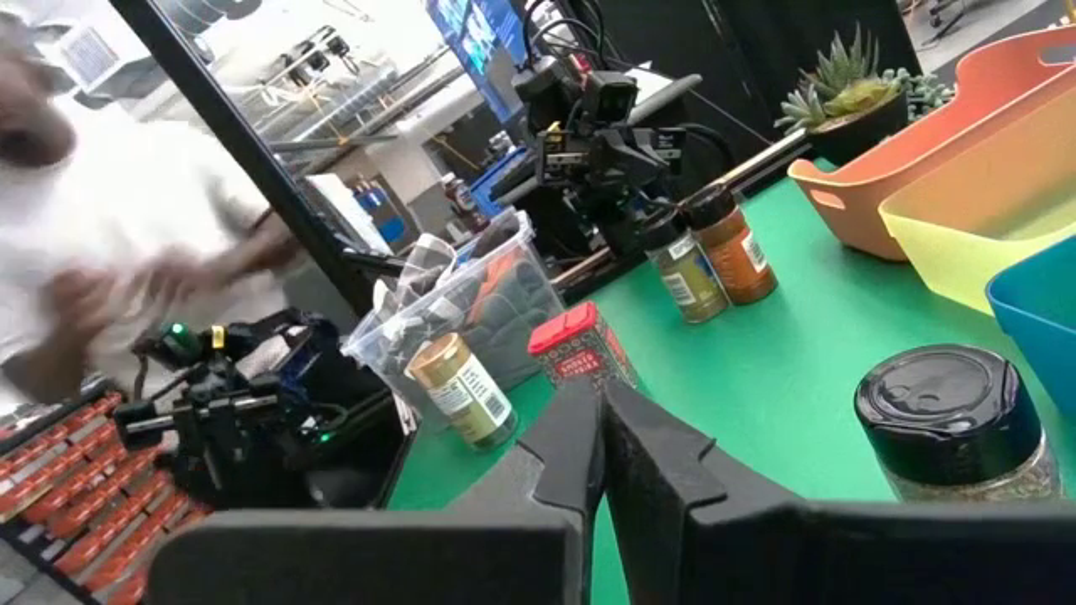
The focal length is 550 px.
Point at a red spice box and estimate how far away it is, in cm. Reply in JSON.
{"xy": [577, 350], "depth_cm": 47.2}
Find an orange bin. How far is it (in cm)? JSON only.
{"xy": [1006, 83], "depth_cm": 45.3}
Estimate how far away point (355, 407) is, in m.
0.710
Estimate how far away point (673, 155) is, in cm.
62.7
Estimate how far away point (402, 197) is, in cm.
408.7
